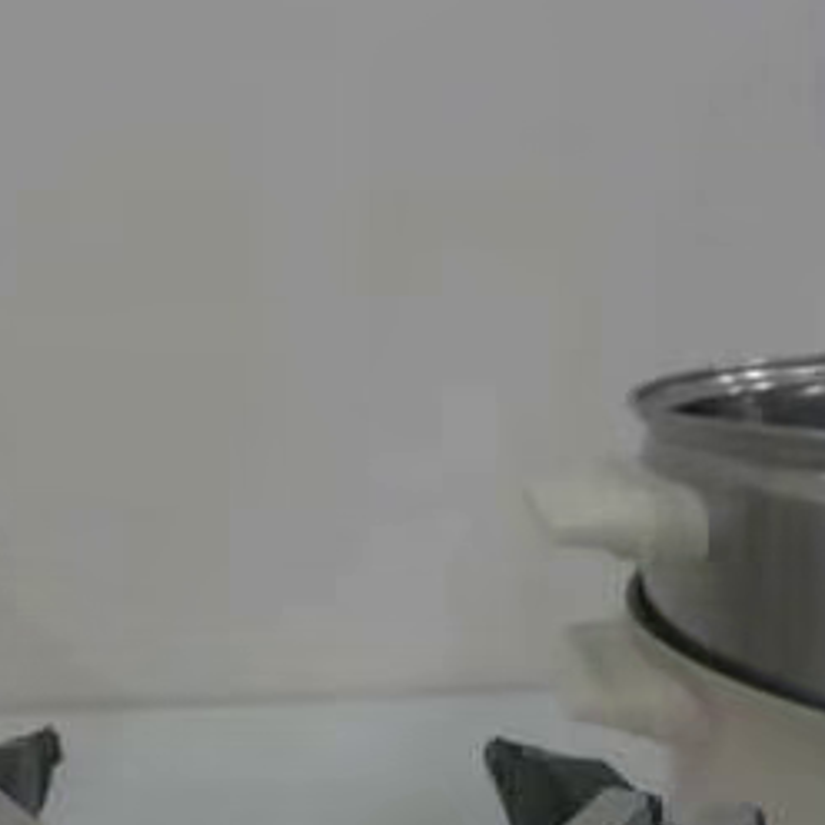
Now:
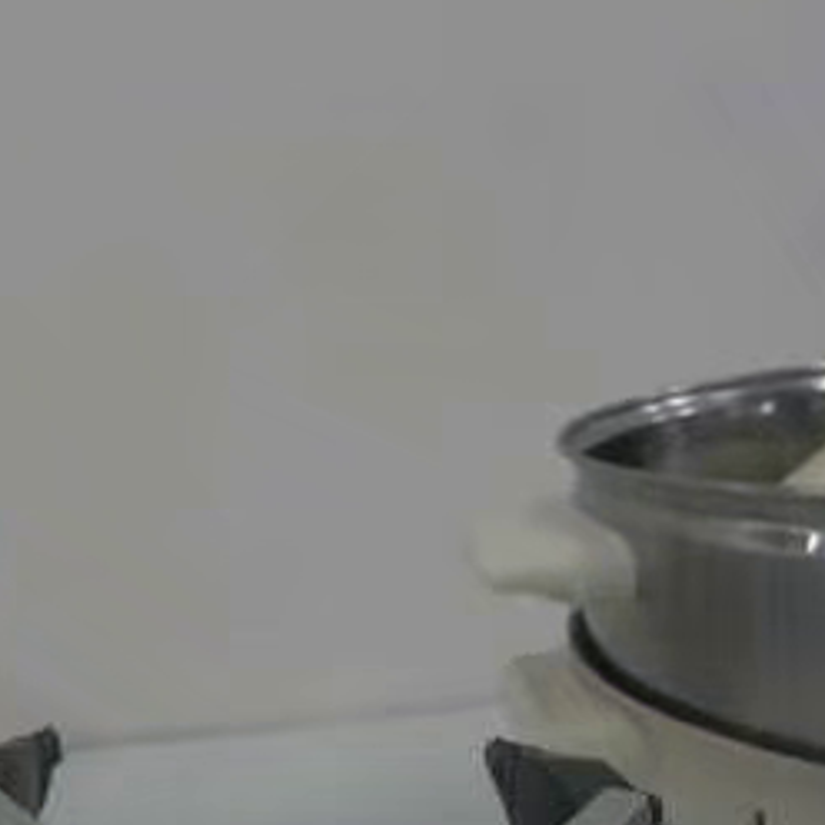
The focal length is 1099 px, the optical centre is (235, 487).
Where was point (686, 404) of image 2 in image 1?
[764, 377]
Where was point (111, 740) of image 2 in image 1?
[147, 702]
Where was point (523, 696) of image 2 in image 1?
[577, 666]
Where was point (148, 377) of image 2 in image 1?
[194, 334]
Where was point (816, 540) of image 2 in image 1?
out of view
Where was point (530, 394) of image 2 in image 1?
[583, 372]
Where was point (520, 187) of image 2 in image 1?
[586, 160]
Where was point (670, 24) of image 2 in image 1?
[751, 0]
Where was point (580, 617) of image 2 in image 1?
[640, 583]
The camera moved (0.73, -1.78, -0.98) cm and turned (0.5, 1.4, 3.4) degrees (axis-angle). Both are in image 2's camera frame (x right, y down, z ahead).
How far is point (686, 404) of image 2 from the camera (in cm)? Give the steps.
Match in image 1: (764, 377)
Lens distortion: small
Corrected for the turn = (764, 377) rotated by (-0.5, -1.4, -3.4) degrees = (724, 358)
Shift in y = 358 - 404 = -46 px
Pixels from centre = 358 - 487 = -129 px
Depth = (focal length * move down - pixels from centre * move ahead) / shift = (1099 * (-1.78) - (-129) * (-0.98)) / (-46) = (-1956.22 - 126.42) / (-46) = -2082.64 / (-46) = 45.3 cm
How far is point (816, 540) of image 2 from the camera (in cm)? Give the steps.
Match in image 1: out of view, so can't triangulate
Estimated depth: about 26.5 cm
